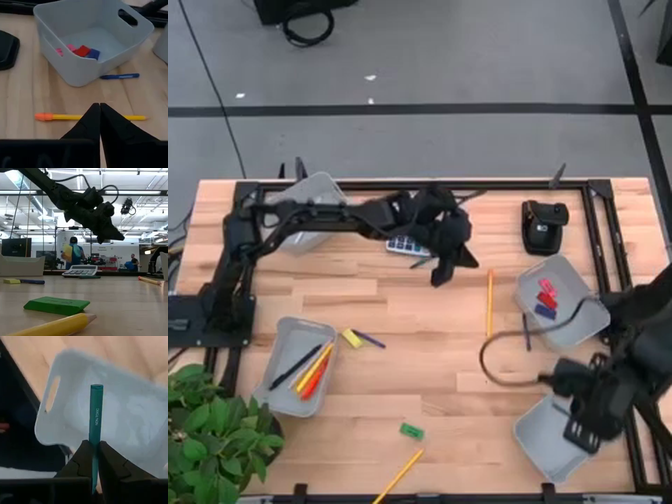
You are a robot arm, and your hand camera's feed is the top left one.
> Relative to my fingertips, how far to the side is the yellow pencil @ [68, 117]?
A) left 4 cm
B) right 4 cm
A)
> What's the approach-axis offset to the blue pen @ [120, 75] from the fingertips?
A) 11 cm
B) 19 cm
B)
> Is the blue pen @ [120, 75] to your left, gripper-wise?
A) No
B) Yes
A)
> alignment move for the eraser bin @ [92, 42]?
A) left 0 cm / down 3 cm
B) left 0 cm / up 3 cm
B)
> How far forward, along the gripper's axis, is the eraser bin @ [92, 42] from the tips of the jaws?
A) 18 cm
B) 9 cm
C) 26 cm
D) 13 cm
C)
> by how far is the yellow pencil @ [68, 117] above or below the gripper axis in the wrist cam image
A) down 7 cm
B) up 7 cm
A)
